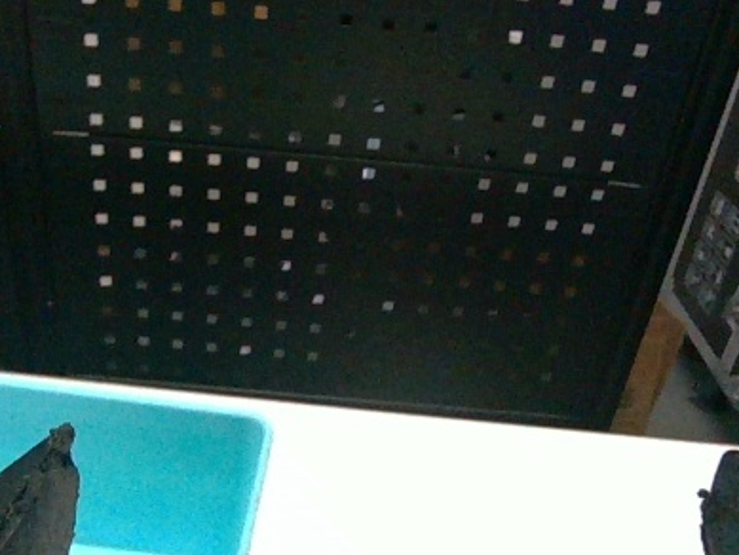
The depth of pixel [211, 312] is 31.5 inches.
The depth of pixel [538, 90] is 27.5 inches.
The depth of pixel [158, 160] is 28.2 inches.
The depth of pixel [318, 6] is 25.6 inches.
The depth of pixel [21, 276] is 30.4 inches.
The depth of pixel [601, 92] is 27.7 inches.
